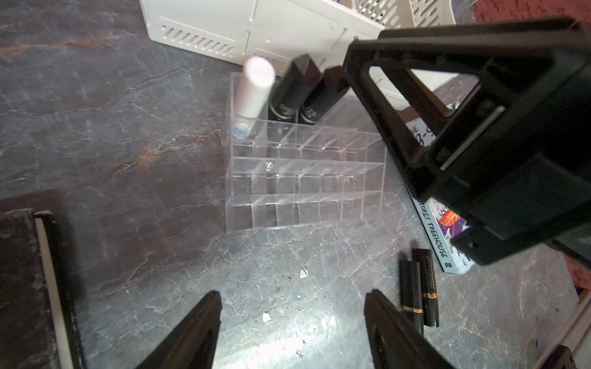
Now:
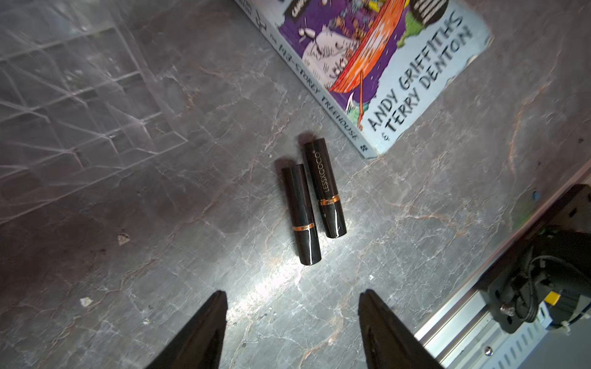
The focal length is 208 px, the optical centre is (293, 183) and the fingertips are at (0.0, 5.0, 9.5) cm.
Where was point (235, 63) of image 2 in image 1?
[386, 185]
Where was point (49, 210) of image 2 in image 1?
[270, 234]
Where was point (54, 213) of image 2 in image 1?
[272, 237]
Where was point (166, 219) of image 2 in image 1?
[331, 269]
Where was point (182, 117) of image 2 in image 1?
[354, 203]
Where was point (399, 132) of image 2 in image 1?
[471, 262]
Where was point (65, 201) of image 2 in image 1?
[280, 231]
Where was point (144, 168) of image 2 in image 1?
[328, 227]
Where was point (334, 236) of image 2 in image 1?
[430, 325]
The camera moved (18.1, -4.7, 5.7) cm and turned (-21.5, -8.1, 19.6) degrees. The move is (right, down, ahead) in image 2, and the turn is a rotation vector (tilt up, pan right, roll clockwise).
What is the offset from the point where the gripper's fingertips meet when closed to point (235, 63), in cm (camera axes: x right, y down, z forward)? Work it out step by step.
In image 1: (386, 185)
Lens distortion: small
Without the rotation = (386, 185) rotated by (21.5, 8.1, -19.6) degrees = (416, 57)
Shift in x = 416 - 235 = 181 px
Pixels from centre = 416 - 293 = 123 px
Depth = (focal length × move right - pixels from centre × move ahead) / shift = (208 × 18.1 - 123 × 5.7) / 181 = (3764.8 - 701.1) / 181 = 3063.7 / 181 = 16.9 cm
Right of the camera ≈ -4.7 cm
Down from the camera ≈ -9.2 cm
Offset = (right, down, depth) - fingertips = (-4.7, -9.2, 16.9) - (0.0, 5.0, 9.5) = (-4.7, -14.2, 7.4) cm
Would the fingertips close on that exact spot? no
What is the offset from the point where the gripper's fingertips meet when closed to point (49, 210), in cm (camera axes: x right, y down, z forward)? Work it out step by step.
In image 1: (270, 234)
Lens distortion: small
Without the rotation = (270, 234) rotated by (21.5, 8.1, -19.6) degrees = (304, 156)
Shift in x = 304 - 49 = 255 px
Pixels from centre = 304 - 293 = 11 px
Depth = (focal length × move right - pixels from centre × move ahead) / shift = (208 × 18.1 - 11 × 5.7) / 255 = (3764.8 - 62.7) / 255 = 3702.1 / 255 = 14.5 cm
Right of the camera = (x - centre x) × depth / focal length = (49 - 293) × 14.5 / 208 = -17.0 cm
Down from the camera = (y - centre y) × depth / focal length = (210 - 183) × 14.5 / 208 = 1.9 cm
Offset = (right, down, depth) - fingertips = (-17.0, 1.9, 14.5) - (0.0, 5.0, 9.5) = (-17.0, -3.1, 5.0) cm
Would the fingertips close on that exact spot? no
